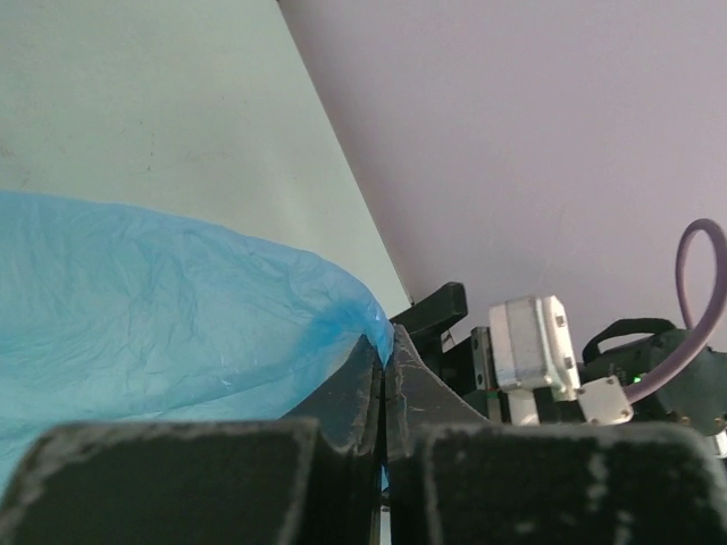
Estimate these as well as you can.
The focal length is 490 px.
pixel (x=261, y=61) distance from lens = 0.783 metres.
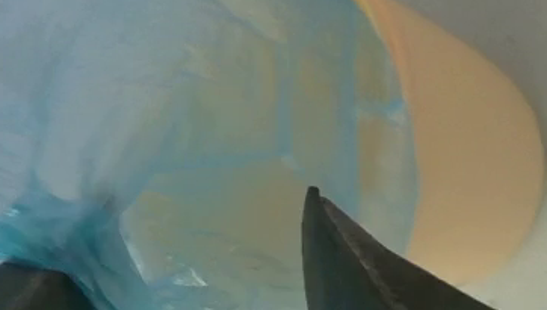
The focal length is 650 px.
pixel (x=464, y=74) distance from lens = 0.430 metres.
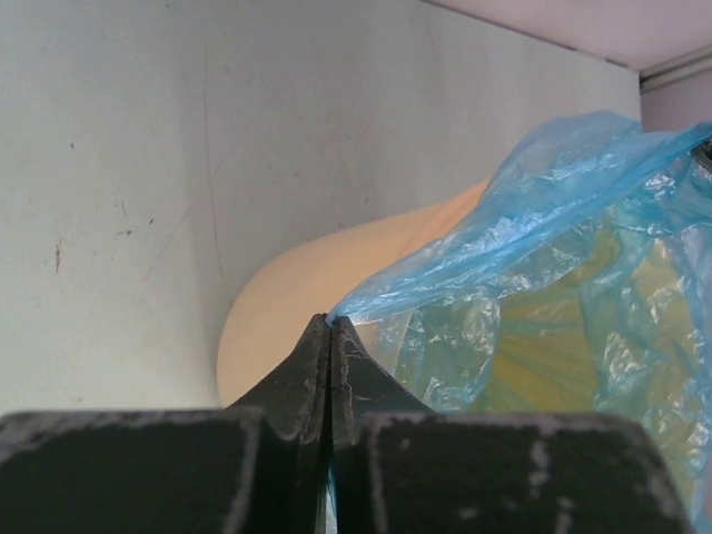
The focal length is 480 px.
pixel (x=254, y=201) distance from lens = 0.401 metres.
